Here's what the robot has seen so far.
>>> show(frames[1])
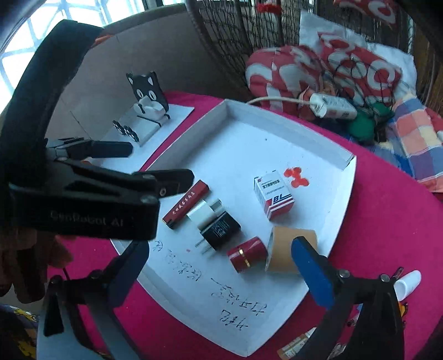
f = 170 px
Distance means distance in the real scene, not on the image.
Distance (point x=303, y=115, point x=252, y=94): 4.7 in
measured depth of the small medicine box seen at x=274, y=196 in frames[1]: 7.4 in
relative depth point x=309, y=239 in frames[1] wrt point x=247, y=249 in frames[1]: -1.0 in
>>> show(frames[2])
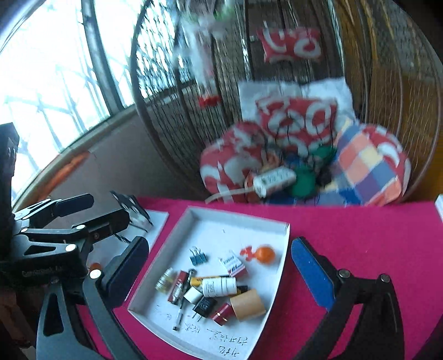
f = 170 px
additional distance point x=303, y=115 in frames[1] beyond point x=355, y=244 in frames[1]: 5.4 in
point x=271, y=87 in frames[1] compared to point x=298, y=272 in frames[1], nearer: point x=298, y=272 in frames[1]
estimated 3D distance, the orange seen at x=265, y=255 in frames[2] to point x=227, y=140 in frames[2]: 14.7 in
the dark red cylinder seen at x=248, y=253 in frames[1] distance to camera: 6.7 in
